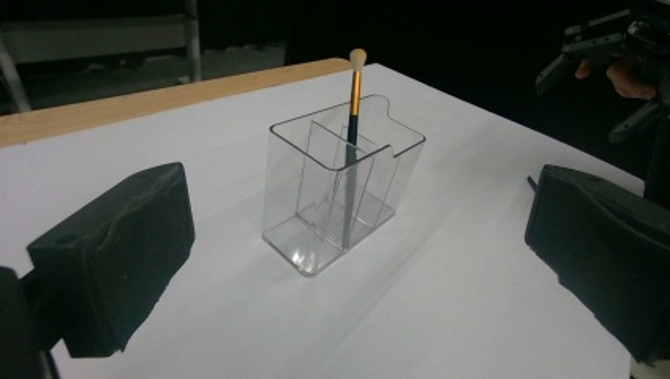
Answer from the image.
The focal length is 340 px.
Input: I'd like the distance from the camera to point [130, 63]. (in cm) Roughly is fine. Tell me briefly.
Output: Close to 204 cm.
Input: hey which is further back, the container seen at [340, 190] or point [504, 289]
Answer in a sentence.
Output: I'd go with point [504, 289].
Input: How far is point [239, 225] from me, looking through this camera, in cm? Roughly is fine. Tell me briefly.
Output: 29 cm or so.
